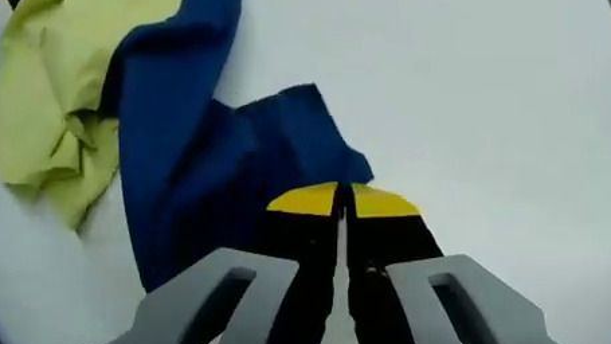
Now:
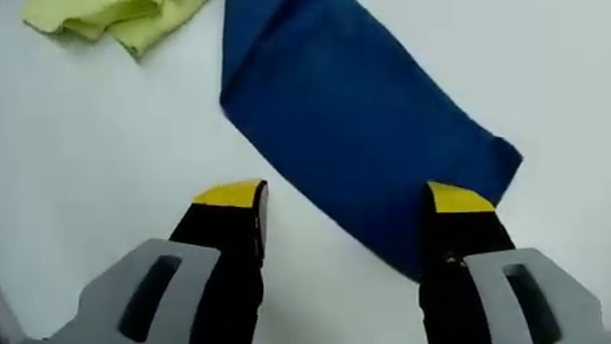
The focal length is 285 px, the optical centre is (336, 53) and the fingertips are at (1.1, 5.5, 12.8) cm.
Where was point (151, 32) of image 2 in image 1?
[77, 201]
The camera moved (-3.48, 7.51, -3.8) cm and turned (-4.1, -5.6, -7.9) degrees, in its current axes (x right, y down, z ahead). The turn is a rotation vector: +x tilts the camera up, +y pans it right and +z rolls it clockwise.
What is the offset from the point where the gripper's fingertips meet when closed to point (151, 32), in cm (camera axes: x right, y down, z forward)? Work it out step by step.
Same point in image 1: (77, 201)
Lens distortion: too large to triangulate
Depth by eye ≈ 16.0 cm
Right of the camera ≈ -12.3 cm
Down from the camera ≈ -1.4 cm
From the fingertips = (right, down, depth) - fingertips = (-12.3, -1.4, 16.0) - (1.1, 5.5, 12.8) = (-13.4, -6.9, 3.2) cm
Would closing now pinch that exact spot? no
